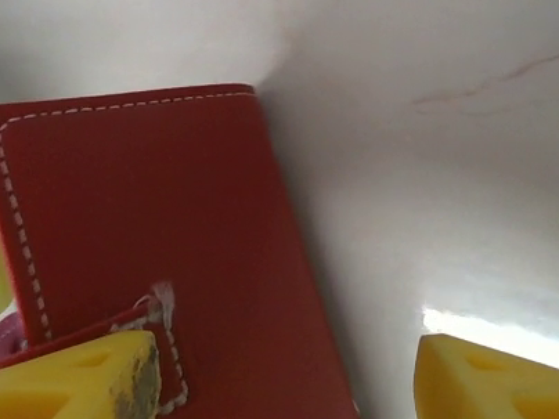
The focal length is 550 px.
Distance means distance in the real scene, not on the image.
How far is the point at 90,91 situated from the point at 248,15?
70mm

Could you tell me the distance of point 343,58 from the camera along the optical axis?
133 millimetres

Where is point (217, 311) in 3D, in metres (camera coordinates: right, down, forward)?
(-0.013, 0.022, 0.119)

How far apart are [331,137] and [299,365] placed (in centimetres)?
5.7

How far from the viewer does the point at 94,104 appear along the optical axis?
106 millimetres

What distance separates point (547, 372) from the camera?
78 mm

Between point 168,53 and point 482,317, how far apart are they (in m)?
0.113

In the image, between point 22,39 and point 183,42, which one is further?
point 22,39

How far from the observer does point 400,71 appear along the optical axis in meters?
0.126

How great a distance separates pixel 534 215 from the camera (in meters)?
0.118

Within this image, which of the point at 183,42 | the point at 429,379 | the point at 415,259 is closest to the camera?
the point at 429,379

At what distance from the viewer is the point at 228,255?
0.124 m

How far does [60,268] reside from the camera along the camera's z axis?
9.6cm

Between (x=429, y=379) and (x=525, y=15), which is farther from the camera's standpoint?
(x=525, y=15)

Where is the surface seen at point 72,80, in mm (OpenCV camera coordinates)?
(-72, -45, 186)

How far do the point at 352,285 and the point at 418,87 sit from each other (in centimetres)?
5.4

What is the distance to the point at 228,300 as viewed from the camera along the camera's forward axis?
12.2cm

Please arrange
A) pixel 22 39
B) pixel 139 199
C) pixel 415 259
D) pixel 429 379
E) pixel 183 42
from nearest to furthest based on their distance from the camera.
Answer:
pixel 429 379
pixel 139 199
pixel 415 259
pixel 183 42
pixel 22 39

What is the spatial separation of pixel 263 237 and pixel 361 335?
40 mm

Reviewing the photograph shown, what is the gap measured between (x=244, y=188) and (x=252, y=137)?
0.014 m

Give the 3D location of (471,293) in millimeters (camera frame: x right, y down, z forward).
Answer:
(45, 20, 130)

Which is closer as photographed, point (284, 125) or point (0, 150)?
point (0, 150)

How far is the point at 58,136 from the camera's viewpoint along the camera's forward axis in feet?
0.328
